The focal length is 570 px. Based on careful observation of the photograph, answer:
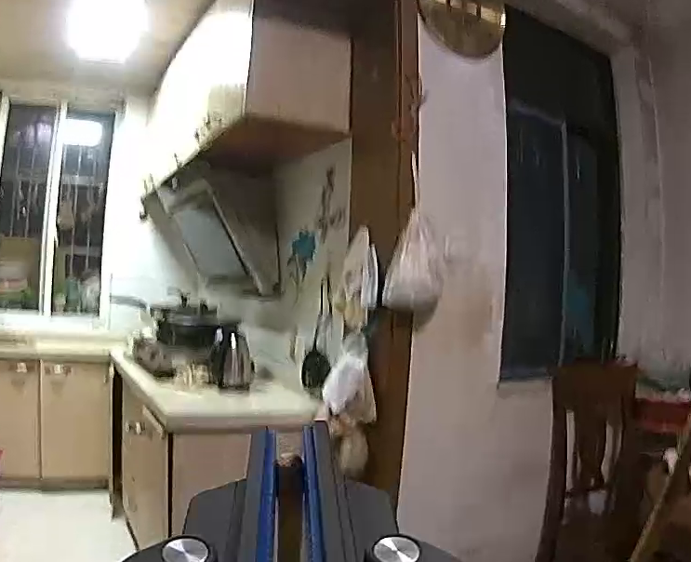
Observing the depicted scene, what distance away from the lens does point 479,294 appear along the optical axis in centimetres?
168.1

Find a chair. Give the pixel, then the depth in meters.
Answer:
(595, 448), 1.898 meters

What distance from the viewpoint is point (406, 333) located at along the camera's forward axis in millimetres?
1550

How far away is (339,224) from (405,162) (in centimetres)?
39.2

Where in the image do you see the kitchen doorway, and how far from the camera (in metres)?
(65, 308), 3.156 metres

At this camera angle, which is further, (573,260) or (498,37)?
(573,260)

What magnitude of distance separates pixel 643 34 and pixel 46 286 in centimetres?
350.3

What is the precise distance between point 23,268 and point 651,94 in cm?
348.2

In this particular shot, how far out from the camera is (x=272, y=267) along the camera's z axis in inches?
91.87

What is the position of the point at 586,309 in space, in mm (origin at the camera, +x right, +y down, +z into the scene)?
(965, 109, 2147)

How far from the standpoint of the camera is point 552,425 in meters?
1.877

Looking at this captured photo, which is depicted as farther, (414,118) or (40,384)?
(40,384)

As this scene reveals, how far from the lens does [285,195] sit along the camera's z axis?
7.522 ft

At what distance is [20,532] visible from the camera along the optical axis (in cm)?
205.7

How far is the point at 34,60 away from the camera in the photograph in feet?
8.725

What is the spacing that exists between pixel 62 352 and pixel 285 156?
1565 mm

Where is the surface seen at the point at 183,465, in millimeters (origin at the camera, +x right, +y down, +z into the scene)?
(-453, 527, 1524)

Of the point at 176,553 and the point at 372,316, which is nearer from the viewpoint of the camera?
the point at 176,553

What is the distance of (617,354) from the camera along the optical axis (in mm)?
2217
